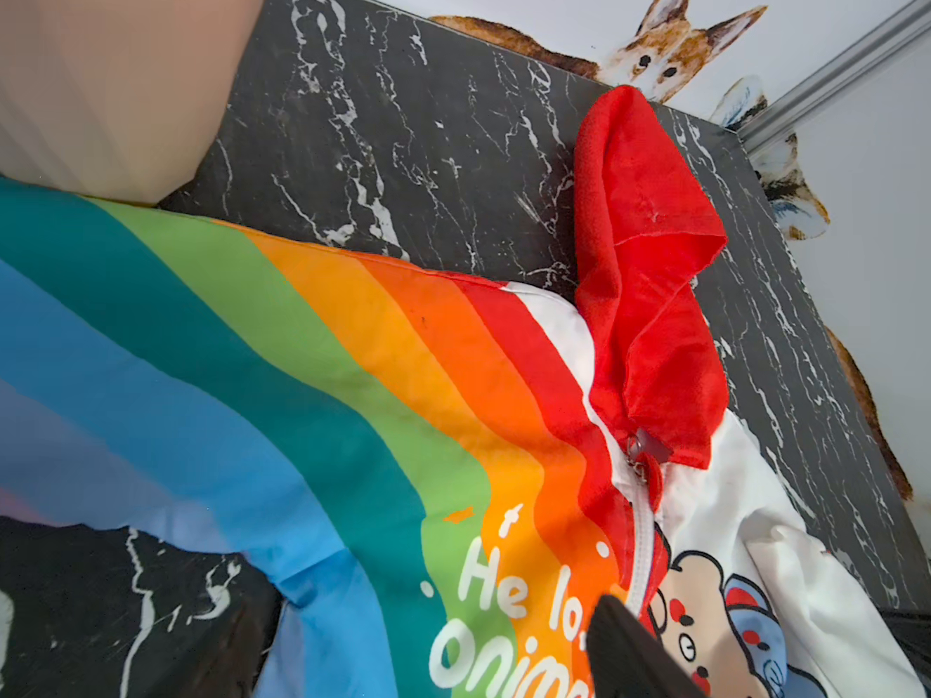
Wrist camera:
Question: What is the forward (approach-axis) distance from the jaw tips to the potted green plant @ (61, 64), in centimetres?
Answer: 8.6 cm

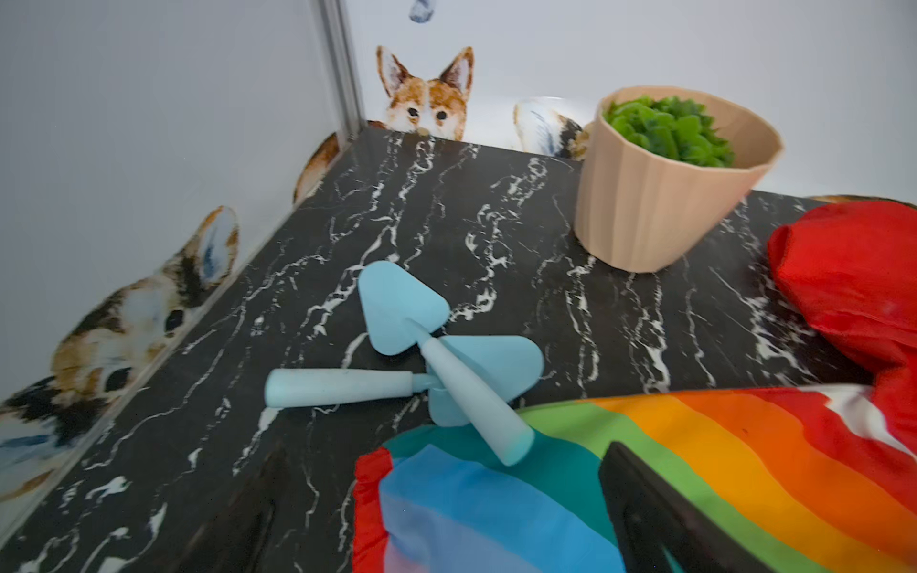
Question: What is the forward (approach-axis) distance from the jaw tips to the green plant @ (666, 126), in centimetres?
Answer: 20.7 cm

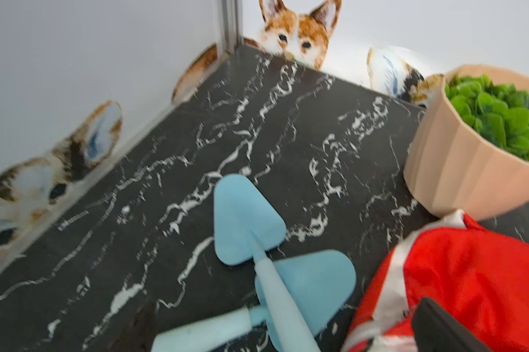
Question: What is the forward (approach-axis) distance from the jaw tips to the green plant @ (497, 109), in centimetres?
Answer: 16.5 cm

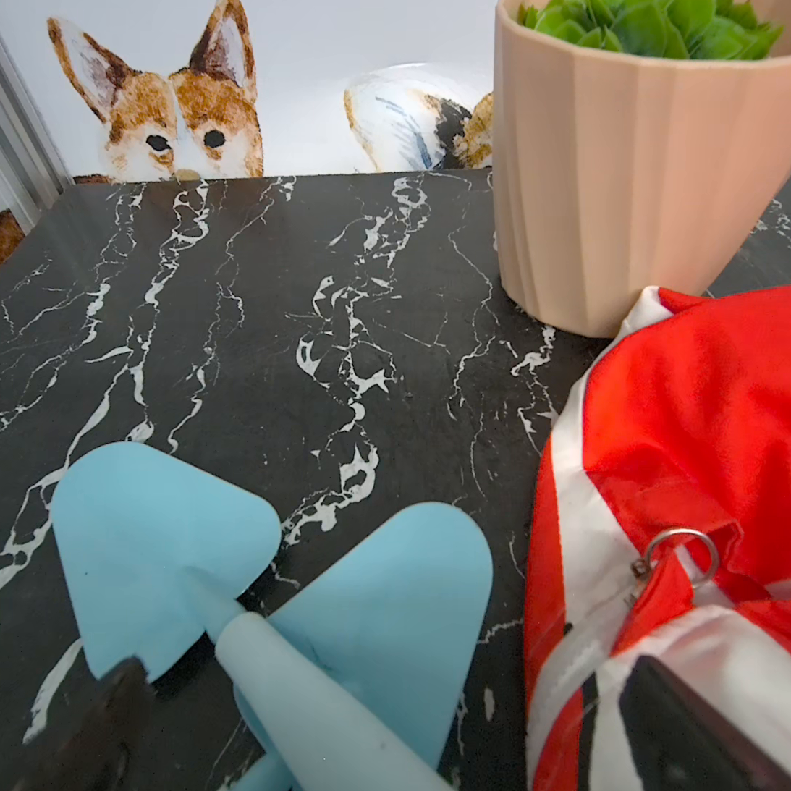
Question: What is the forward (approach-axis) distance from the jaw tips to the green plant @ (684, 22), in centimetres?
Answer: 14.6 cm

